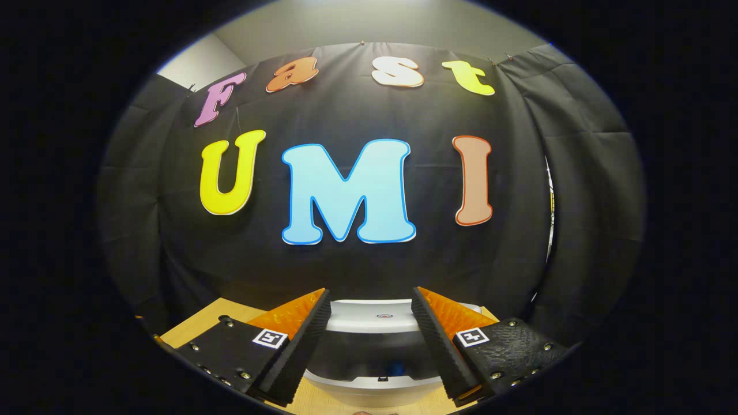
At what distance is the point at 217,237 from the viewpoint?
463mm

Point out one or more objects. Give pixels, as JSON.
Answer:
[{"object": "pale lid", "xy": [377, 316]}]

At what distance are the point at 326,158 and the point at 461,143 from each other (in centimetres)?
38.3

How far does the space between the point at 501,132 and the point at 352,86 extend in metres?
0.54

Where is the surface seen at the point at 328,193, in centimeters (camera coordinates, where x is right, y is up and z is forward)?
(-10.4, 5.4, 44.0)

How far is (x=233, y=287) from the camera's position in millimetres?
488

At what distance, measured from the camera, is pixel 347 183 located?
0.44m

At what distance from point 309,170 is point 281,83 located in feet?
1.54

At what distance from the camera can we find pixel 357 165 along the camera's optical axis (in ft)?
1.45

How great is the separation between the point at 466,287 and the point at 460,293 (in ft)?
0.10

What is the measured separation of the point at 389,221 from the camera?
1.461 feet

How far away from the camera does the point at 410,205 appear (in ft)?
1.48

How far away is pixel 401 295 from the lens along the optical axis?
1.621ft

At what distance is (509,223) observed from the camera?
49.3 cm

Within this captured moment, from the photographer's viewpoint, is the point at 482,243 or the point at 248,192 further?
the point at 482,243

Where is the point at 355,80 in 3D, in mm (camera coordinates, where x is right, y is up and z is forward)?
(-50, 505, 462)
